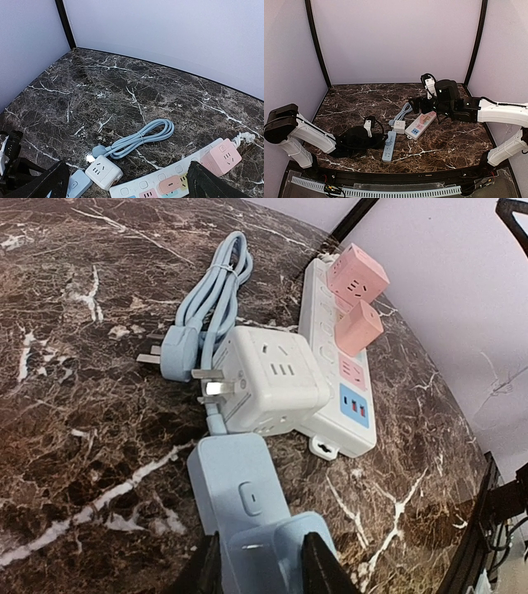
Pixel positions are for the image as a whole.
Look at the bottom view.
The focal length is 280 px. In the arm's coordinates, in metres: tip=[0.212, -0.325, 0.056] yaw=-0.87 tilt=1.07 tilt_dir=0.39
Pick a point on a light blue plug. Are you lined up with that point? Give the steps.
Light blue plug: pixel (304, 530)
Going straight down, the gripper lands at: (264, 547)
Error right in the picture ≈ 0.010 m
Error up in the picture ≈ 0.006 m
Picture right, in the arm's axes = (cos(yaw), sin(yaw)) = (cos(-0.87), sin(-0.87)) = (0.645, -0.764)
Picture up, in the arm's axes = (-sin(yaw), cos(yaw)) = (0.764, 0.645)
Move = error right · picture right + error up · picture up = 0.010 · (0.645, -0.764) + 0.006 · (0.764, 0.645) = (0.011, -0.004) m
New position = tip + move = (0.212, -0.325) + (0.011, -0.004) = (0.223, -0.329) m
Length of the move = √(0.011² + (-0.004)²) = 0.012 m
Lined up (within 0.02 m)? 0.012 < 0.02, so yes
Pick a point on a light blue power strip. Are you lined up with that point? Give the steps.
Light blue power strip: pixel (239, 479)
Going straight down, the gripper lands at: (264, 547)
Error right in the picture ≈ 0.004 m
Error up in the picture ≈ 0.034 m
Picture right, in the arm's axes = (cos(yaw), sin(yaw)) = (cos(-0.87), sin(-0.87)) = (0.645, -0.764)
Picture up, in the arm's axes = (-sin(yaw), cos(yaw)) = (0.764, 0.645)
Move = error right · picture right + error up · picture up = 0.004 · (0.645, -0.764) + 0.034 · (0.764, 0.645) = (0.029, 0.019) m
New position = tip + move = (0.212, -0.325) + (0.029, 0.019) = (0.241, -0.306) m
Length of the move = √(0.029² + 0.019²) = 0.035 m
Lined up (within 0.02 m)? 0.035 ≥ 0.02, so no
